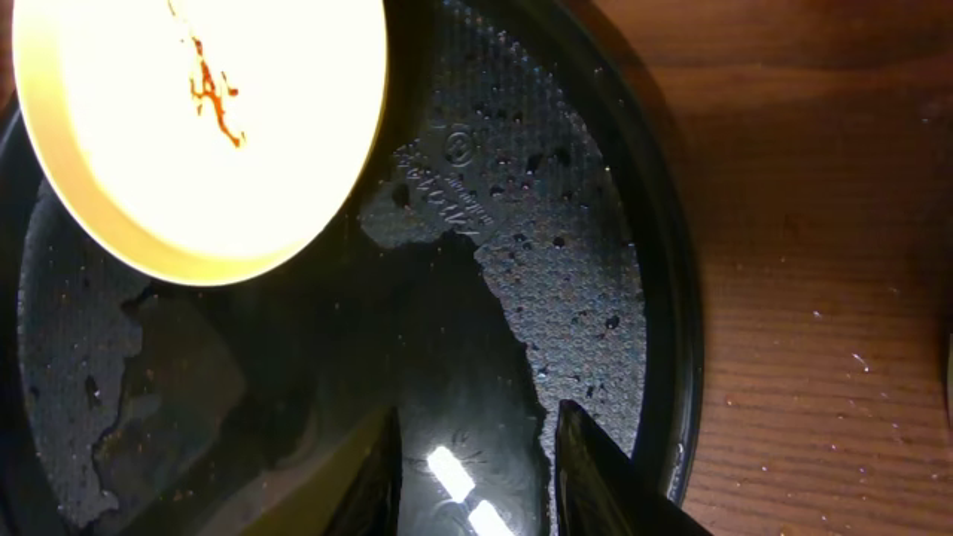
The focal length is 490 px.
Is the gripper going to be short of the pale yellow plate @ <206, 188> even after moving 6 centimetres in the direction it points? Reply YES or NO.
YES.

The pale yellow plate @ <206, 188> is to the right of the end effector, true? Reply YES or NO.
NO.

